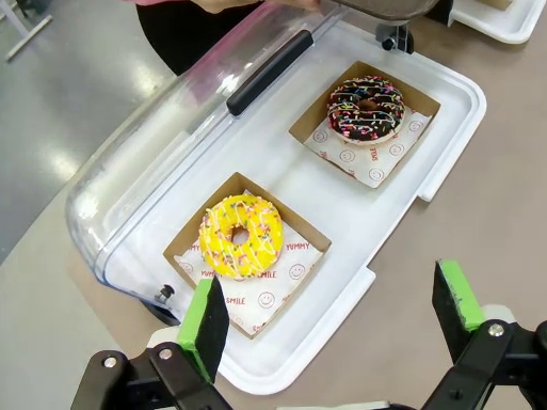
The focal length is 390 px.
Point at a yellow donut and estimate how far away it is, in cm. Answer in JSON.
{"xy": [247, 259], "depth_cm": 38.8}
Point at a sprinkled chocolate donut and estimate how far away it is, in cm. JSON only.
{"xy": [366, 110], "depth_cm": 45.3}
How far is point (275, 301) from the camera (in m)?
0.388
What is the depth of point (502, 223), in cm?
40.9
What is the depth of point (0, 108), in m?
2.008
